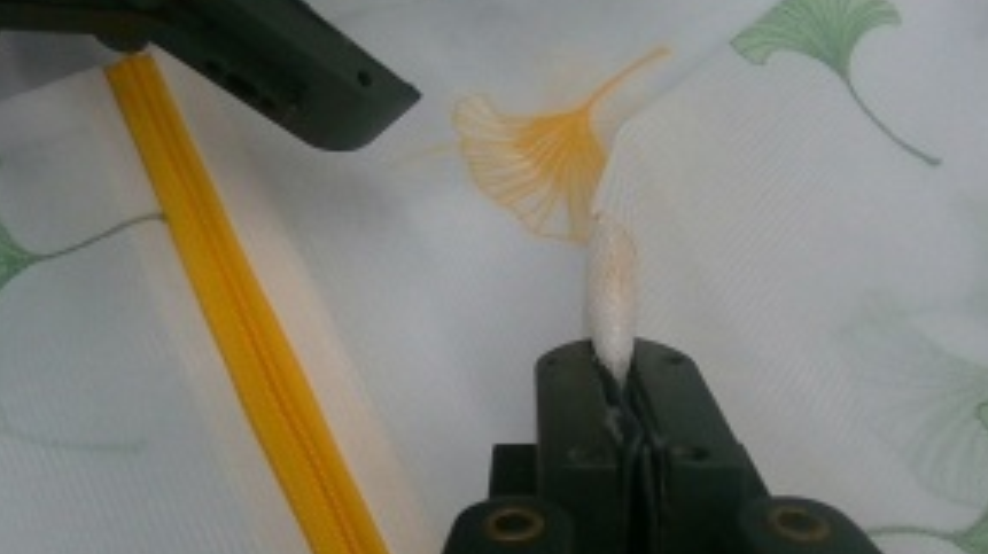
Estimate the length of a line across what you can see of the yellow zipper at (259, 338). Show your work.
True span: about 1.2 cm
Edges: (225, 355), (281, 329)
Span in pixels = sqrt((281 - 225)^2 + (355 - 329)^2) = 62 px
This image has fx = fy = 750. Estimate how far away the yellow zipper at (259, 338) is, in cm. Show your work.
Depth = focal length * true span / span in pixels = 750 * 1.2 / 62 = 14.5 cm
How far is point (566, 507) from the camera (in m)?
0.08
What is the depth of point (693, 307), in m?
0.15
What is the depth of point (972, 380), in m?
0.14
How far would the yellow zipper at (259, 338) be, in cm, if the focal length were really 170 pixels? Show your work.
Depth = focal length * true span / span in pixels = 170 * 1.2 / 62 = 3.3 cm
